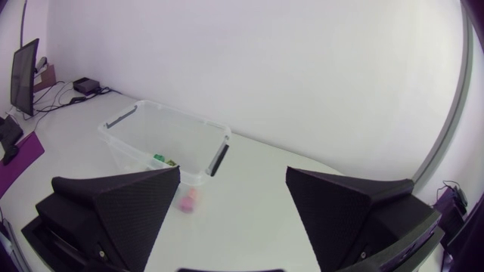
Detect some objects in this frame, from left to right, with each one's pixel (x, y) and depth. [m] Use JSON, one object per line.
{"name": "clear plastic storage box", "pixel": [147, 135], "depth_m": 0.485}
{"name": "pink object", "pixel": [186, 204], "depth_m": 0.363}

